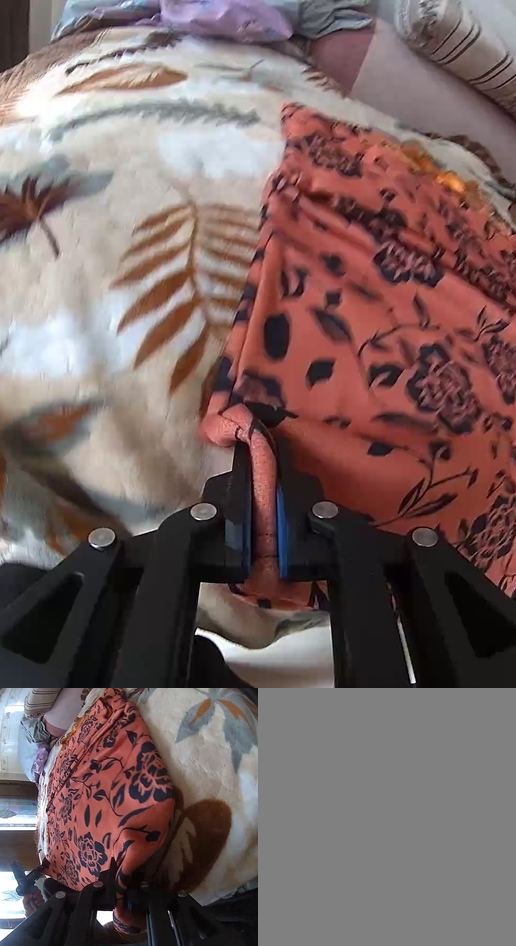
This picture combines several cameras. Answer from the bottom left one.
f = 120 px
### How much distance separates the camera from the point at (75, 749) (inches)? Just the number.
9.8

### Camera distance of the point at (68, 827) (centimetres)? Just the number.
22.8

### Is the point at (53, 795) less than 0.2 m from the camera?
no

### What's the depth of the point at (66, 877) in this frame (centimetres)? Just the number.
23.5

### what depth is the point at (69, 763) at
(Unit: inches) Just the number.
10.4

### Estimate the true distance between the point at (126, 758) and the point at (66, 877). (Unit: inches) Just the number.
10.8

